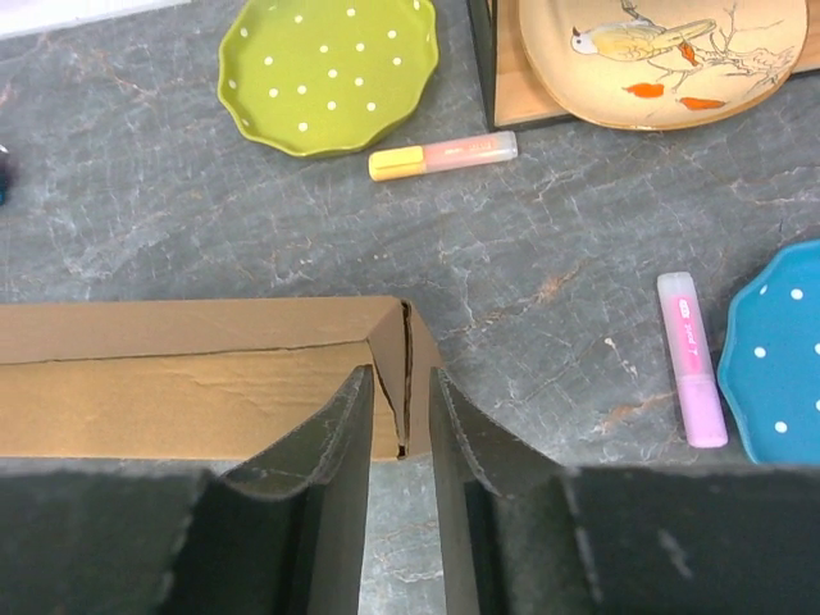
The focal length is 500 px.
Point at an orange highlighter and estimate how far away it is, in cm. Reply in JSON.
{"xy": [484, 147], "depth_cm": 39.1}
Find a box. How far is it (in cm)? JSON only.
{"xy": [209, 381], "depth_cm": 19.6}
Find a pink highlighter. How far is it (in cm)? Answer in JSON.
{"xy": [705, 423], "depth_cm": 31.9}
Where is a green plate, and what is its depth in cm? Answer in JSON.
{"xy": [320, 76], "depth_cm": 43.5}
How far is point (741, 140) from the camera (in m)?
0.376
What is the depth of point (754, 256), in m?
0.355
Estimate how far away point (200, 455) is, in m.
0.200
